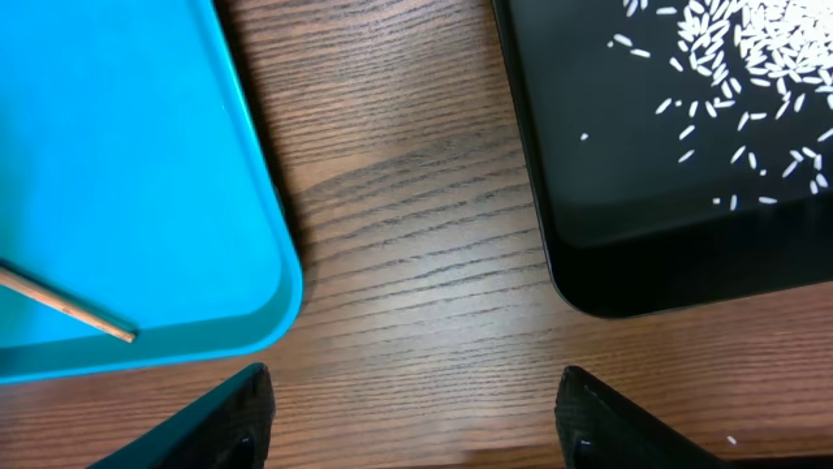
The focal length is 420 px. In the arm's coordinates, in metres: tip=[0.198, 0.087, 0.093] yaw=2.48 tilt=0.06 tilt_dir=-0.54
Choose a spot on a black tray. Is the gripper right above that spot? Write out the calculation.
Black tray: at (643, 258)
Spot straight below the gripper: (428, 213)
Gap right in the picture ≈ 0.089 m
Gap up in the picture ≈ -0.010 m
Picture right, in the arm's axes = (cos(yaw), sin(yaw)) = (cos(2.48), sin(2.48)) = (-0.789, 0.614)
Picture up, in the arm's axes = (-sin(yaw), cos(yaw)) = (-0.614, -0.789)
Move = gap right × picture right + gap up × picture up = 0.089 × (-0.789, 0.614) + (-0.010) × (-0.614, -0.789) = (-0.064, 0.063) m
Target = tip + move = (0.198, 0.087) + (-0.064, 0.063) = (0.134, 0.150) m
Distance to move = √((-0.064)² + 0.063²) = 0.090 m
Lined up (within 0.02 m)? 0.090 ≥ 0.02, so no
